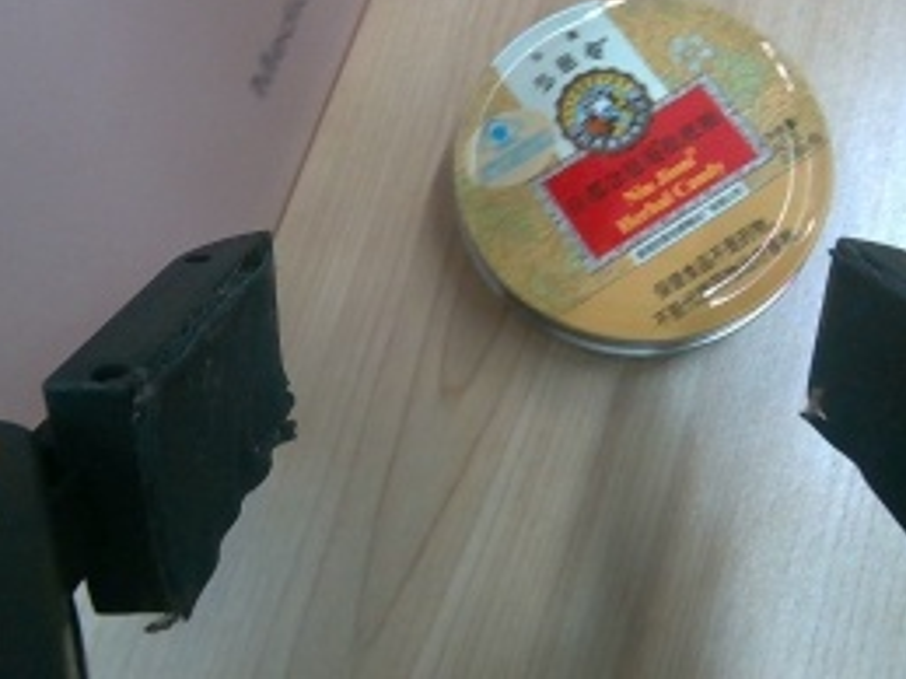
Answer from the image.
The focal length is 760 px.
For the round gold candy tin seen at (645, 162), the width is 7 cm.
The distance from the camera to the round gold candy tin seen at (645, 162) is 14 cm.
